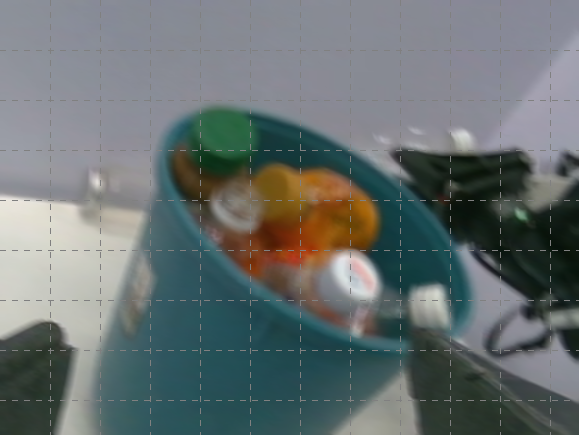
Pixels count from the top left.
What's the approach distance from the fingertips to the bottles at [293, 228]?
19.3 cm
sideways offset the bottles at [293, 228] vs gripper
right: 2.9 cm
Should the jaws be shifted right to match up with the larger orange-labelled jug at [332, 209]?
yep
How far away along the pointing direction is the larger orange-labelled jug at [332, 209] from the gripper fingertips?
21.5 cm
